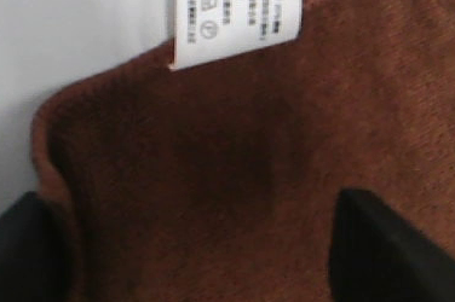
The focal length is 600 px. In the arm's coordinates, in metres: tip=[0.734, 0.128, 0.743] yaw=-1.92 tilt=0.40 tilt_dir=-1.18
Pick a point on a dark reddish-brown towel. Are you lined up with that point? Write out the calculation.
Dark reddish-brown towel: pixel (427, 88)
Going straight down, the gripper lands at: (175, 213)
Gap right in the picture ≈ 0.067 m
Gap up in the picture ≈ 0.027 m
Picture right, in the arm's axes = (cos(yaw), sin(yaw)) = (cos(-1.92), sin(-1.92)) = (-0.342, -0.940)
Picture up, in the arm's axes = (-sin(yaw), cos(yaw)) = (0.940, -0.342)
Move = gap right × picture right + gap up × picture up = 0.067 × (-0.342, -0.940) + 0.027 × (0.940, -0.342) = (0.002, -0.072) m
Target = tip + move = (0.734, 0.128) + (0.002, -0.072) = (0.736, 0.056) m
Distance to move = √(0.002² + (-0.072)²) = 0.072 m
Lined up (within 0.02 m)? 0.072 ≥ 0.02, so no
